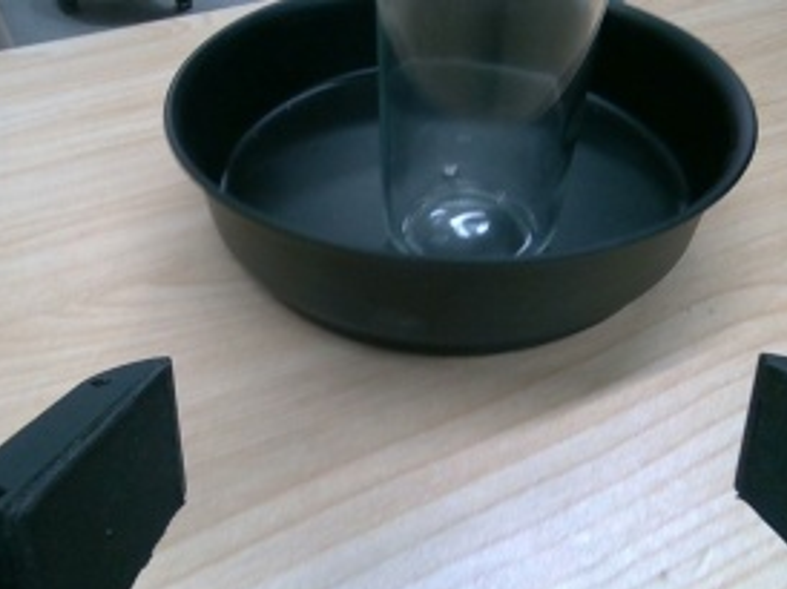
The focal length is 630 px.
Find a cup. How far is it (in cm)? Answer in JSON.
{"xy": [481, 58], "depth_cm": 15.4}
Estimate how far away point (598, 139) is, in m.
0.273
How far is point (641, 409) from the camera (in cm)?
19.1
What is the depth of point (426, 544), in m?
0.164
